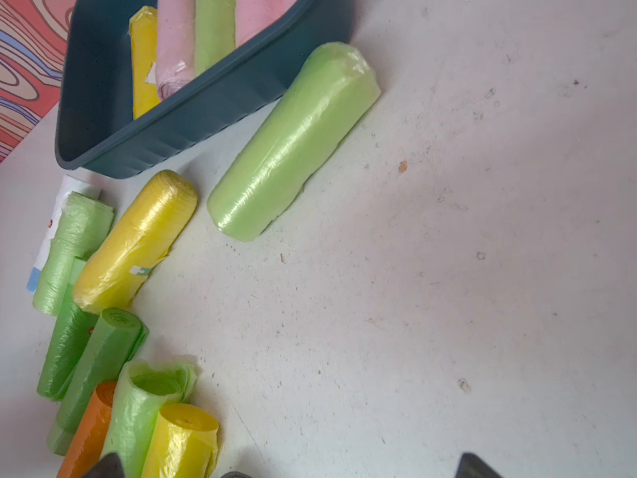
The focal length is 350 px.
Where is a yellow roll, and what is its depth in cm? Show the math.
Pixel: (145, 233)
Opposite edges: (87, 311), (185, 180)
Apparent span = √((185 − 87)² + (311 − 180)²) = 164 px
Physical span ≈ 16.2 cm
Distance from the camera = focal length × physical span / apparent span = 350 × 16.2 / 164 = 34.6 cm
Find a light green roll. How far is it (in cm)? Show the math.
Pixel: (117, 338)
Opposite edges: (51, 429), (132, 313)
Apparent span = √((132 − 51)² + (429 − 313)²) = 141 px
Physical span ≈ 14.1 cm
Distance from the camera = focal length × physical span / apparent span = 350 × 14.1 / 141 = 35.0 cm
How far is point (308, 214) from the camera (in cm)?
27.9
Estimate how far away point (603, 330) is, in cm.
17.1
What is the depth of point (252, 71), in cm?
27.4
